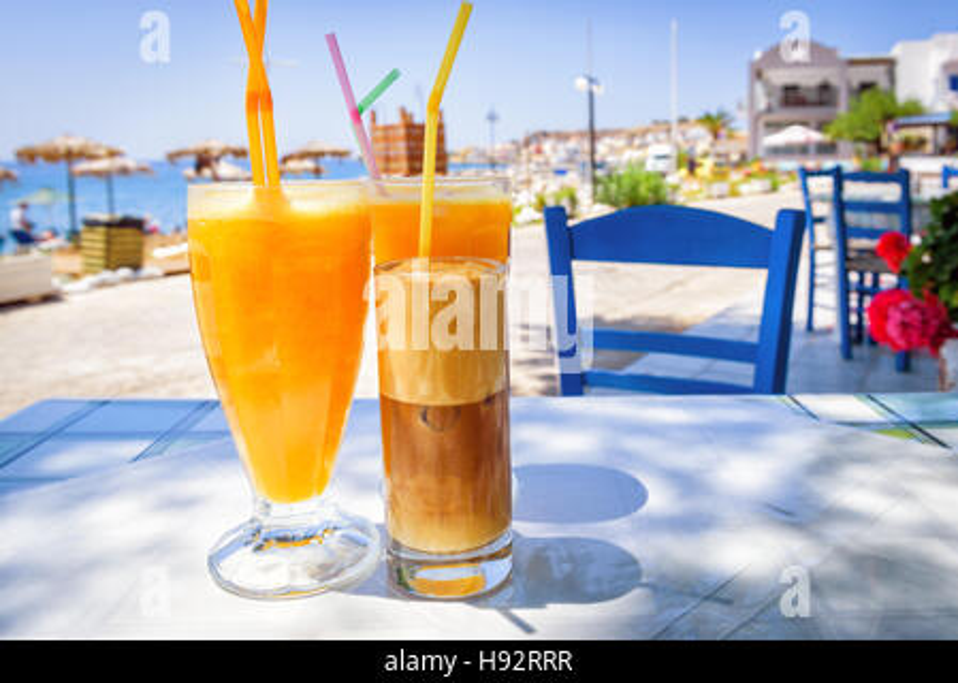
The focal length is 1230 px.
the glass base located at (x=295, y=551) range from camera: 23.2 inches
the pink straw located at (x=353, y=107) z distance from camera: 23.8 inches
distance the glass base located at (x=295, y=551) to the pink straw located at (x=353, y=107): 8.6 inches
